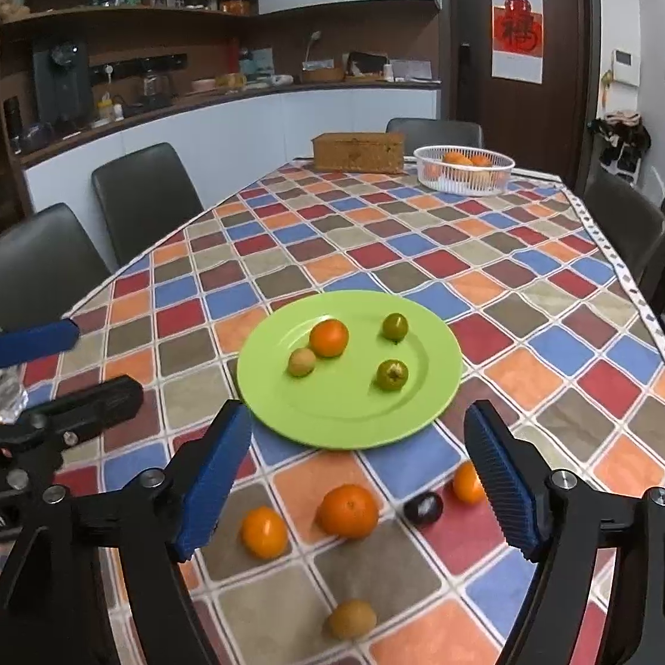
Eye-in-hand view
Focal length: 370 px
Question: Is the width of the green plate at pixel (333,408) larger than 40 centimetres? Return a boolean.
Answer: False

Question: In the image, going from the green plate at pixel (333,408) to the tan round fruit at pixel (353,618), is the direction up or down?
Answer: down

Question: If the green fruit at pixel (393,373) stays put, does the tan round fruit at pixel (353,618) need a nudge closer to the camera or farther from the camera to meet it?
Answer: farther

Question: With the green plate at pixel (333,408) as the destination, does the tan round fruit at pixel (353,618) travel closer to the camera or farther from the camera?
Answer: farther

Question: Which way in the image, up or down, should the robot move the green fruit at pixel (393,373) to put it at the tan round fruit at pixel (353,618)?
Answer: down

